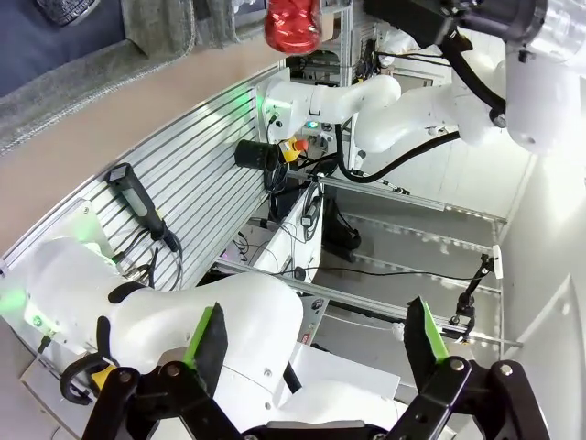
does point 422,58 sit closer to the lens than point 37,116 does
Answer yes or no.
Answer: No.
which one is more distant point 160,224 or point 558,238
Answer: Point 558,238.
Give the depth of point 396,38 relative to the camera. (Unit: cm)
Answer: 221.4 cm.
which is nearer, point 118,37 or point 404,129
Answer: Point 118,37.
